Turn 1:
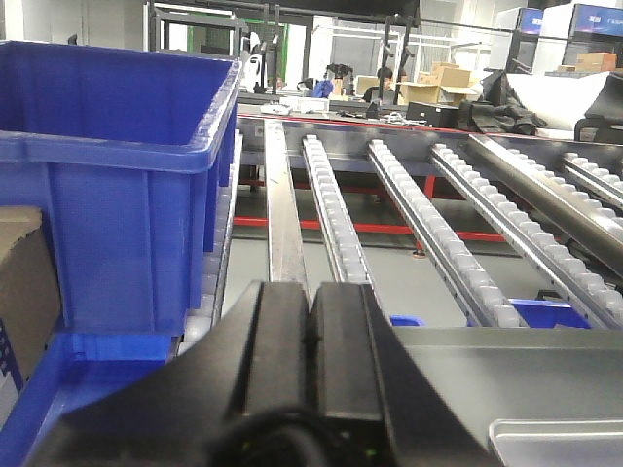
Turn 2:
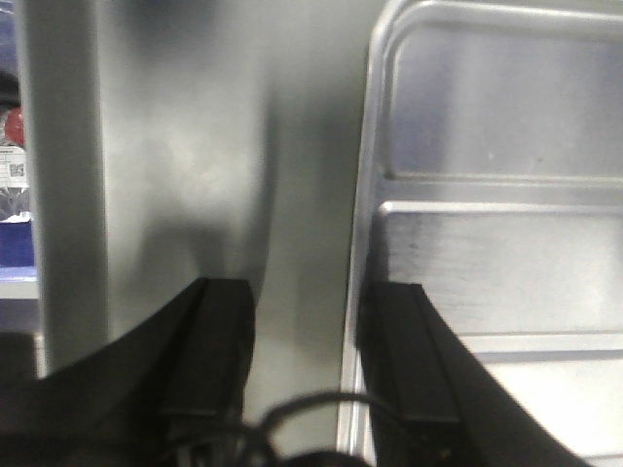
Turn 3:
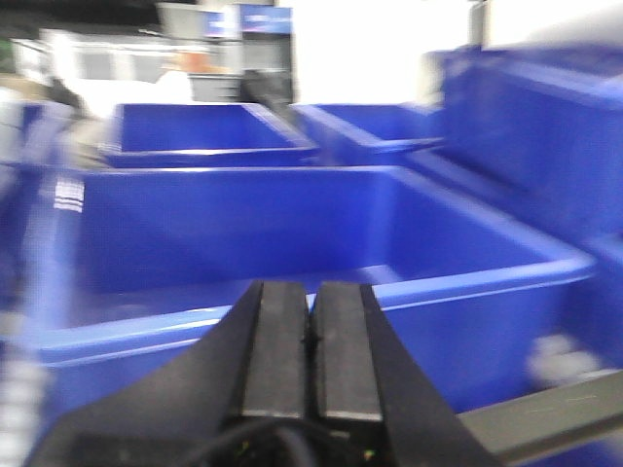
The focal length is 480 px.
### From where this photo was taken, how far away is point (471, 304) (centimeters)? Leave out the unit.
40.7

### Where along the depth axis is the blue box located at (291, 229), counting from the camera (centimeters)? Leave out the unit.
69.2

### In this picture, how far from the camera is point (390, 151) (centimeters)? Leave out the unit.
79.2

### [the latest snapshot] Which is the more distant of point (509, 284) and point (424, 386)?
point (509, 284)

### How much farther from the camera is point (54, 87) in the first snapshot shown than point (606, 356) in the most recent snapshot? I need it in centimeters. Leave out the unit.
20.5

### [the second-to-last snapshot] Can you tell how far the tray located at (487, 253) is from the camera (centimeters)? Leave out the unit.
12.8

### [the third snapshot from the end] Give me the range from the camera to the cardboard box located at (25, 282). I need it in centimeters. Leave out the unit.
33.2

